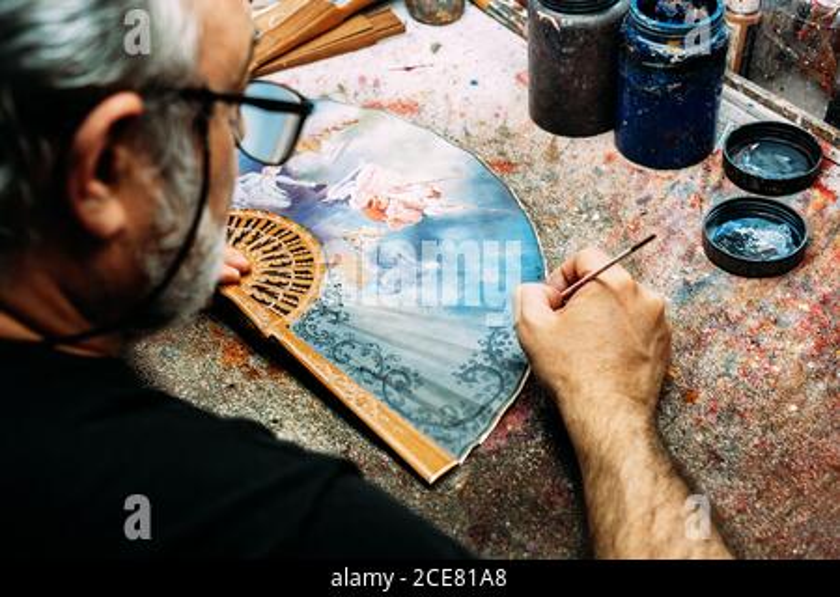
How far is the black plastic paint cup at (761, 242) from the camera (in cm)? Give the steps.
Opposite edges: (701, 237), (808, 237)
Actual span ~ 7.6 cm
Apparent span = 808 - 701 = 107 px
Focal length ~ 1260 px
Distance = focal length * actual span / apparent span = 1260 * 7.6 / 107 = 89.5 cm
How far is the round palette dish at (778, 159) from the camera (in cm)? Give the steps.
Opposite edges: (722, 157), (823, 157)
Actual span ~ 7.6 cm
Apparent span = 823 - 722 = 101 px
Distance = focal length * actual span / apparent span = 1260 * 7.6 / 101 = 94.8 cm
